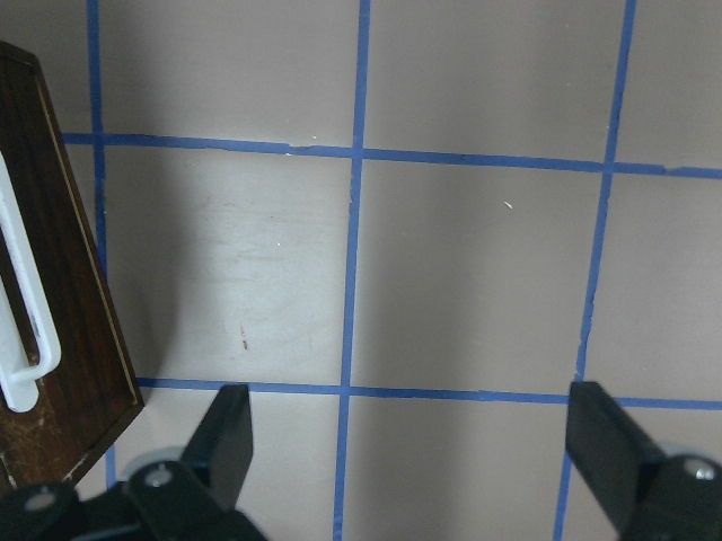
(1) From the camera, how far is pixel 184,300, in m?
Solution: approximately 0.51 m
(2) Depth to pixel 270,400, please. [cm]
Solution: approximately 53 cm
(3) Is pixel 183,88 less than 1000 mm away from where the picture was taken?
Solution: yes
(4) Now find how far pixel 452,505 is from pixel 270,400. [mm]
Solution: approximately 225 mm
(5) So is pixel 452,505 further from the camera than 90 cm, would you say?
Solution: no
